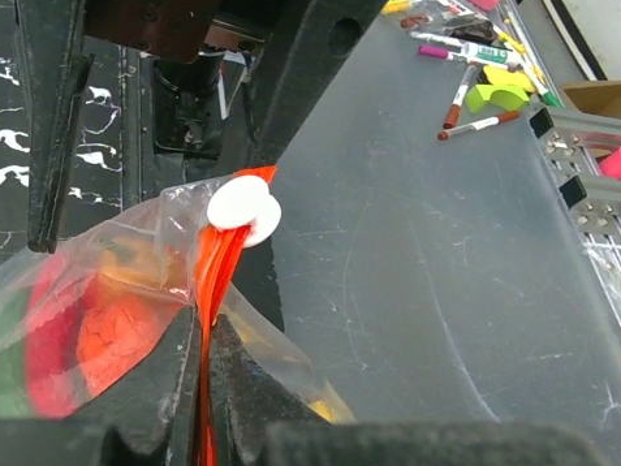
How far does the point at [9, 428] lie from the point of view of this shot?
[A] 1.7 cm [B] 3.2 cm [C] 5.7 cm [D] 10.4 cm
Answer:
B
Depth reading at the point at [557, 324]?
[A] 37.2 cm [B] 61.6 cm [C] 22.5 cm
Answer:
B
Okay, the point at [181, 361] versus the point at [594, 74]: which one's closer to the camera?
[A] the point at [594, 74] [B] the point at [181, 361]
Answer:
B
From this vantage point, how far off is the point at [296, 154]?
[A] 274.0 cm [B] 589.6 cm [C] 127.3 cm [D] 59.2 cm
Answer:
D
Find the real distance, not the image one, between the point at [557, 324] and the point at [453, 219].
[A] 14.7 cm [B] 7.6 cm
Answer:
A
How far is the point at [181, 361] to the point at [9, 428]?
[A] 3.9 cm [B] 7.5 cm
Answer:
B
